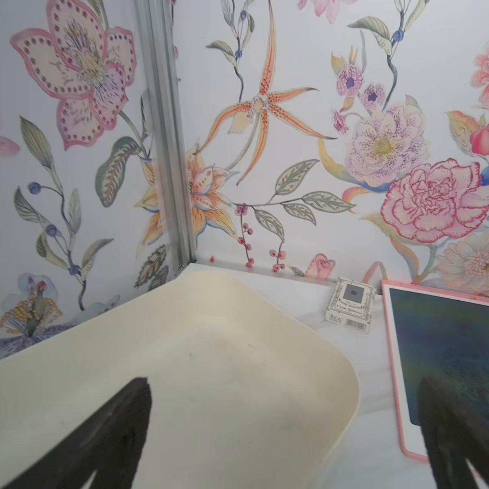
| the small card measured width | 62 mm |
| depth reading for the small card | 420 mm |
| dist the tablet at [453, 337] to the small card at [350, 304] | 149 mm |
